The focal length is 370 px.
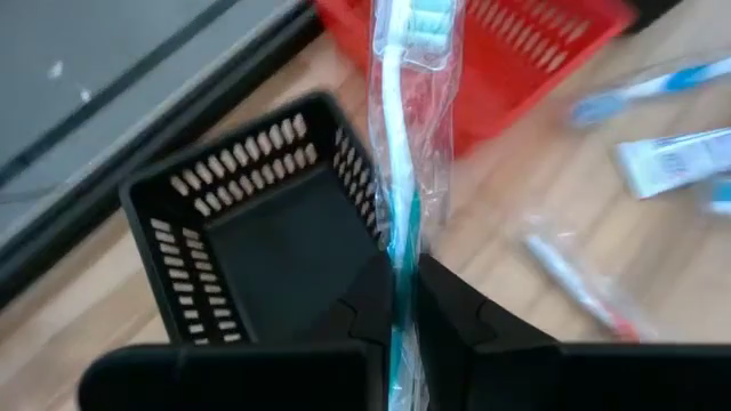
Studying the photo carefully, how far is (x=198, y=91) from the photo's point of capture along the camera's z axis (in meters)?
0.229

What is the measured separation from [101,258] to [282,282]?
0.109 metres

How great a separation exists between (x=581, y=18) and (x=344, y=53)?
0.144m

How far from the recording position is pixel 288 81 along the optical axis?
0.251 m

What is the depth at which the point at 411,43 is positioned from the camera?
4.50 inches

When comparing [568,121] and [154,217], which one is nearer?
[154,217]

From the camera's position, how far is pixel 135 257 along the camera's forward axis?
0.698 feet

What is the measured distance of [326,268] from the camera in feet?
0.681

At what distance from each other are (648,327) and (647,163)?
0.314ft

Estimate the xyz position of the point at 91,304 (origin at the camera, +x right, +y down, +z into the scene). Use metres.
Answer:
(-0.155, 0.053, 0.205)

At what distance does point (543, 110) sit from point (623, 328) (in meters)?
0.137

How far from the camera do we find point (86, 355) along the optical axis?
196mm

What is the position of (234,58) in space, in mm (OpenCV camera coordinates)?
(-86, -97, 237)

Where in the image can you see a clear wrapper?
(402, 160)

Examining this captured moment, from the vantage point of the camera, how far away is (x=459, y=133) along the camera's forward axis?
208 millimetres

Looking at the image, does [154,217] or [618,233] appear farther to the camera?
[618,233]

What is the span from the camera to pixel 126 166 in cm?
21.6

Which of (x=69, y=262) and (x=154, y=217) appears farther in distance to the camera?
(x=69, y=262)
